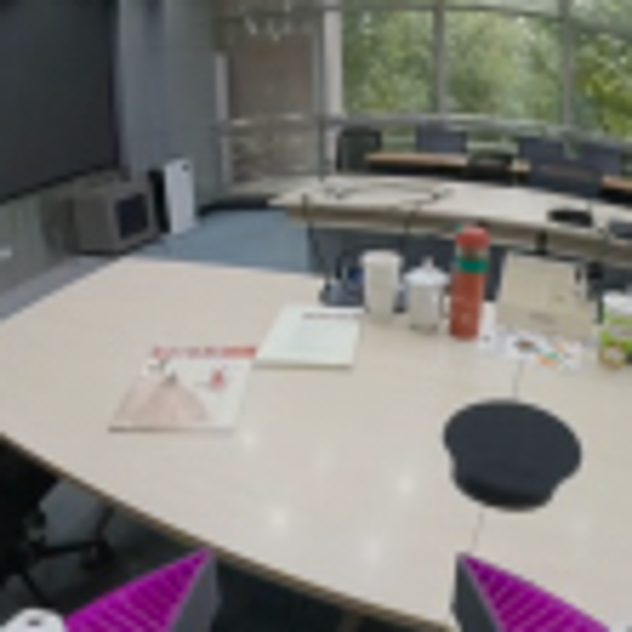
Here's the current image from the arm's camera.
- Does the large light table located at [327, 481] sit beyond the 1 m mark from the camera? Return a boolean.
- false
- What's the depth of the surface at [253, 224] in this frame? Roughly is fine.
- about 5.1 m
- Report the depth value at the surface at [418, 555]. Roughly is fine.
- about 0.5 m
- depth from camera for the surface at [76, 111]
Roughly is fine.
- about 4.2 m
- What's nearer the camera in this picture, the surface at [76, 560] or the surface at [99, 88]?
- the surface at [76, 560]
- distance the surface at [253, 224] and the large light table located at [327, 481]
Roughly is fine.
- about 4.7 m
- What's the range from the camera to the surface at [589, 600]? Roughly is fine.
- about 0.4 m
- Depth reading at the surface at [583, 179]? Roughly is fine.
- about 2.6 m
